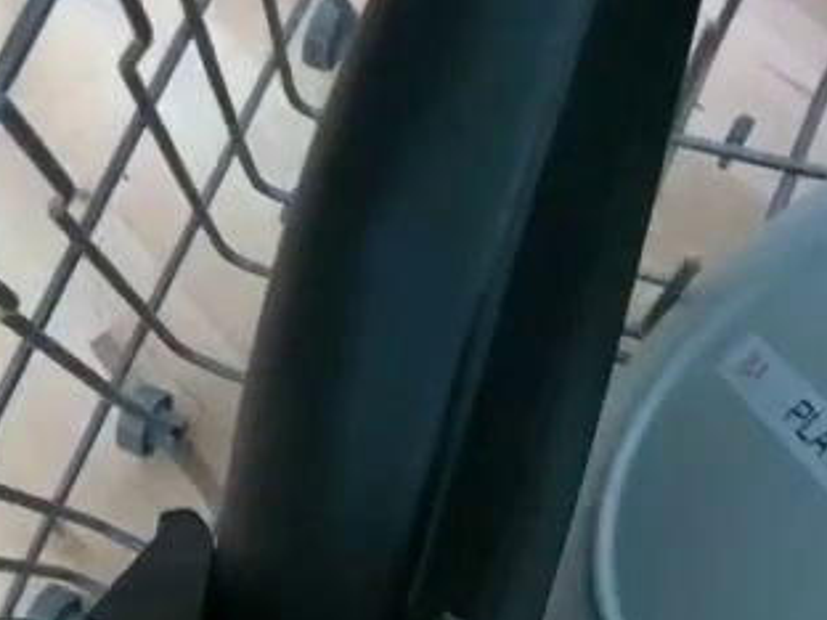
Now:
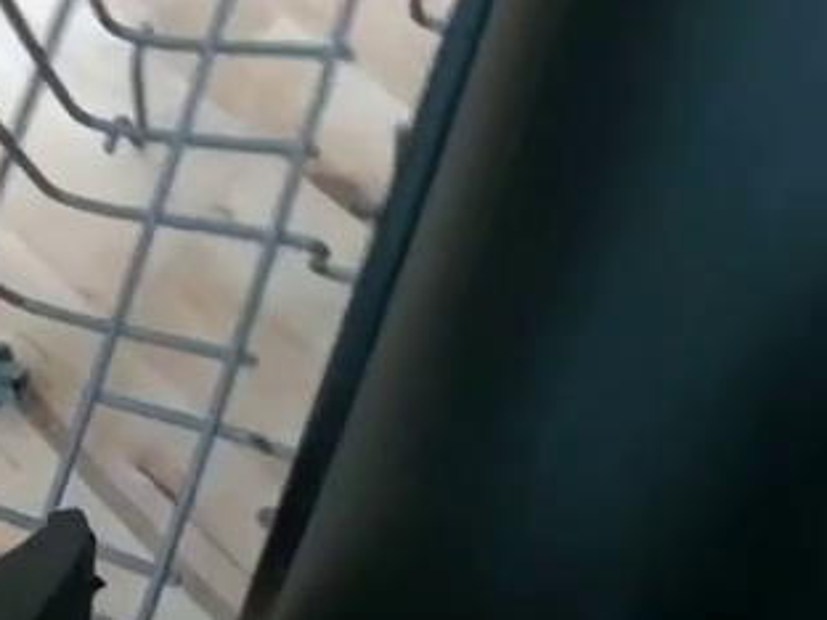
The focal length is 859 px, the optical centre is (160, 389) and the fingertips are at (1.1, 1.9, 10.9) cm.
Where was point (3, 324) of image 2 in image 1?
[165, 373]
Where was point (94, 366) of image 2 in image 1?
[240, 420]
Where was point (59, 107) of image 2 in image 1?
[244, 177]
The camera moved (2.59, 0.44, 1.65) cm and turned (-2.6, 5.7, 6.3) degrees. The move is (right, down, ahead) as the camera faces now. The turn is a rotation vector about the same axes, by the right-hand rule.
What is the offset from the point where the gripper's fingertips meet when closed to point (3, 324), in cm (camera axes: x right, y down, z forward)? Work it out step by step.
Match in image 1: (165, 373)
Lens distortion: small
With the camera's turn undone = (165, 373) rotated by (2.6, -5.7, -6.3) degrees = (75, 338)
Parallax in x = 75 - 3 = 72 px
Pixels from centre = 75 - 160 = -85 px
Depth = (focal length * move right - pixels from centre * move ahead) / parallax = (859 * 2.59 - (-85) * 1.65) / 72 = (2224.81 - (-140.25)) / 72 = 2365.06 / 72 = 32.8 cm
Right of the camera = (x - centre x) * depth / focal length = (3 - 160) * 32.8 / 859 = -6.0 cm
Down from the camera = (y - centre y) * depth / focal length = (324 - 389) * 32.8 / 859 = -2.5 cm
Offset = (right, down, depth) - fingertips = (-6.0, -2.5, 32.8) - (1.1, 1.9, 10.9) = (-7.1, -4.4, 21.9) cm
Is that point where the fingertips would close? no
